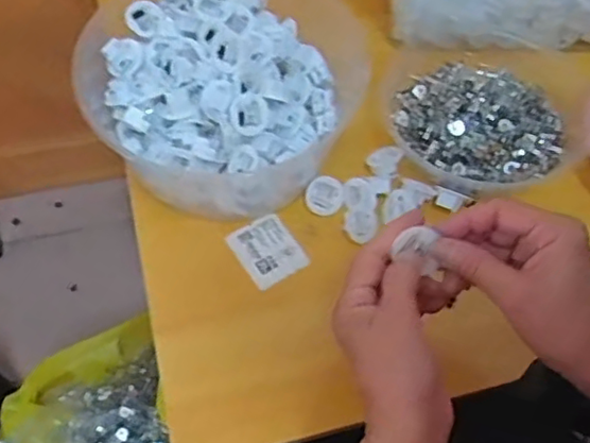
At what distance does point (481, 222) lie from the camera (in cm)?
41.3

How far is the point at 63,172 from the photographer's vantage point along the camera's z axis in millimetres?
1127

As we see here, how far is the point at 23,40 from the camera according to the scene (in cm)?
86.9

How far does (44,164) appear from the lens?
1.105 meters

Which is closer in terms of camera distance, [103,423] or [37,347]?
[103,423]

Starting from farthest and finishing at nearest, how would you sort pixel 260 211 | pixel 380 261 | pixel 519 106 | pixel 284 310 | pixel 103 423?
pixel 103 423, pixel 519 106, pixel 260 211, pixel 284 310, pixel 380 261

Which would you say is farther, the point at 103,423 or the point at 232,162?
the point at 103,423

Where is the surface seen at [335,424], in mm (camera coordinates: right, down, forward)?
(29, 144, 476)

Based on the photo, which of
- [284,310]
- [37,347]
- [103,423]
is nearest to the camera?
[284,310]

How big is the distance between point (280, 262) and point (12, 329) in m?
0.679

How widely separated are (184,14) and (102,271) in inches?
26.05

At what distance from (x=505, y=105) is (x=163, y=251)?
0.343m

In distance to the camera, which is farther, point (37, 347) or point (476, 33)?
point (37, 347)

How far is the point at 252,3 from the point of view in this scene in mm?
606

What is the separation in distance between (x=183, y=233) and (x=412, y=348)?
0.256 m

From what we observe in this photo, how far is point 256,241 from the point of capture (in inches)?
22.19

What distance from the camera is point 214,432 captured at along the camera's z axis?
18.52 inches

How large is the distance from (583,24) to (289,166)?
0.341m

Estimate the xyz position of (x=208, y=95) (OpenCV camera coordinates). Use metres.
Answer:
(-0.070, -0.103, 0.547)

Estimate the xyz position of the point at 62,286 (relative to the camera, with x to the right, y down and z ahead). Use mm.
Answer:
(-382, 106, 1103)

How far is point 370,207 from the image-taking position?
57.6 cm

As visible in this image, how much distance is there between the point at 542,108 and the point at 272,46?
0.259 meters

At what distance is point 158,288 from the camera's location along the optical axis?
0.530m
